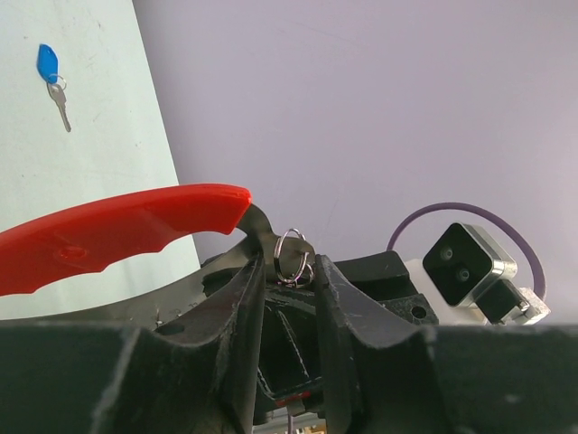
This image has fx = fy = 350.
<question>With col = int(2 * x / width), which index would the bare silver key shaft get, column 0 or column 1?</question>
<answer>column 0</answer>
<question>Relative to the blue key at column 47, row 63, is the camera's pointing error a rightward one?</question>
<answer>yes</answer>
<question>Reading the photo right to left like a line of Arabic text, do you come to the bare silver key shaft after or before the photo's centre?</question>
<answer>after</answer>
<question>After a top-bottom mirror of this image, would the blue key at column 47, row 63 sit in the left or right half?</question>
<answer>left</answer>
